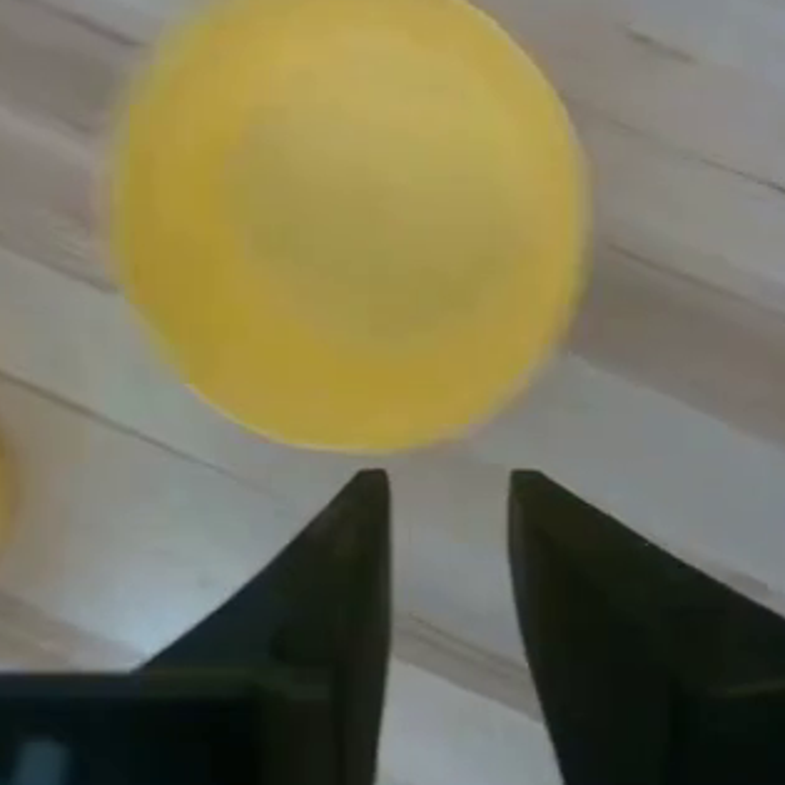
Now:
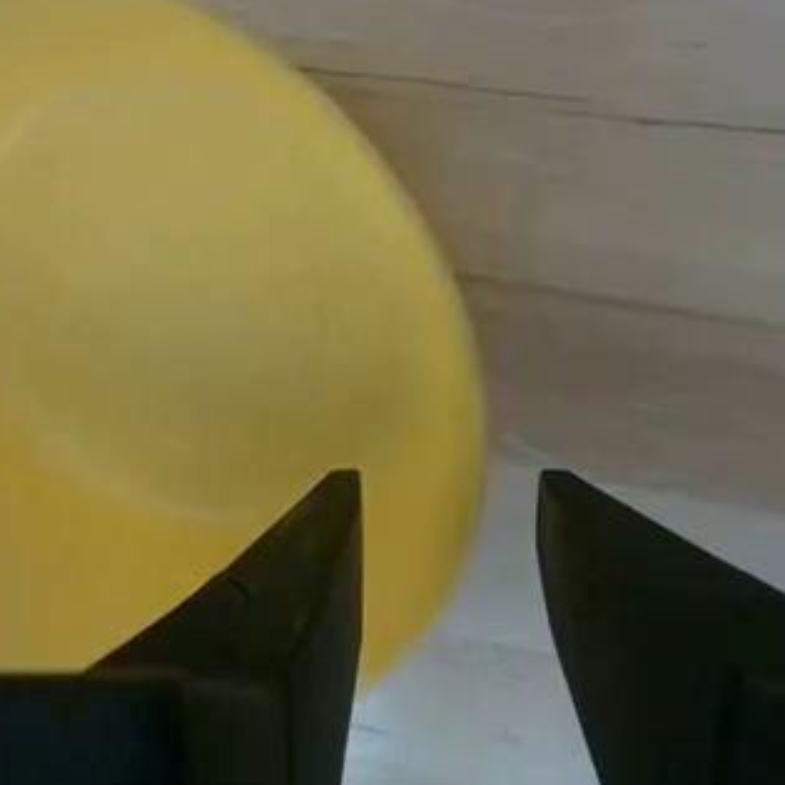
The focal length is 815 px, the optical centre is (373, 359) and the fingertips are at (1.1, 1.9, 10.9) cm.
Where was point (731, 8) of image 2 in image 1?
[742, 101]
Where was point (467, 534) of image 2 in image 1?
[532, 379]
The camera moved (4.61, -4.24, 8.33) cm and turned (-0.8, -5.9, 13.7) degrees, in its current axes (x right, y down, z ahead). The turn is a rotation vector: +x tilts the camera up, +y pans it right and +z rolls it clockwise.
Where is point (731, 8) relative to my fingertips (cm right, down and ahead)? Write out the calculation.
In image 1: (742, 101)
Lens distortion: small
With the camera's turn undone = (742, 101) rotated by (0.8, 5.9, -13.7) degrees = (771, -20)
Parallax in x = 771 - 731 = 40 px
Pixels from centre = 771 - 373 = 398 px
Depth = (focal length * move right - pixels from centre * move ahead) / parallax = (815 * 4.61 - 398 * 8.33) / 40 = (3757.15 - 3315.34) / 40 = 441.81 / 40 = 11.0 cm
Right of the camera = (x - centre x) * depth / focal length = (731 - 373) * 11.0 / 815 = 4.8 cm
Down from the camera = (y - centre y) * depth / focal length = (8 - 359) * 11.0 / 815 = -4.7 cm
Offset = (right, down, depth) - fingertips = (4.8, -4.7, 11.0) - (1.1, 1.9, 10.9) = (3.7, -6.6, 0.1) cm
Between the fingers? no
